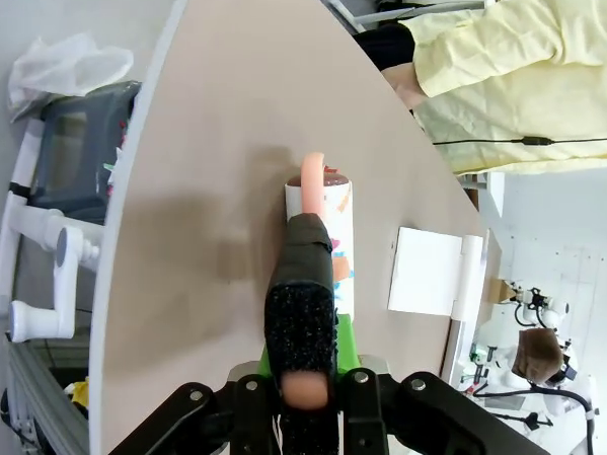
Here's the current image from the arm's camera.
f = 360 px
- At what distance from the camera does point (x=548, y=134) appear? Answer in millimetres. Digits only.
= 542
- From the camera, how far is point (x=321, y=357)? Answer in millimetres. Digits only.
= 99
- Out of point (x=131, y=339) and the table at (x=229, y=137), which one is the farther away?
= table at (x=229, y=137)
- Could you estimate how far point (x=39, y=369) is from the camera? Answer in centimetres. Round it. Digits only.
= 55
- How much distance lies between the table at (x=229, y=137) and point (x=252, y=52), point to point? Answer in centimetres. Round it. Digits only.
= 6
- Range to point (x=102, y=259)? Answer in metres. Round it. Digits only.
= 0.15
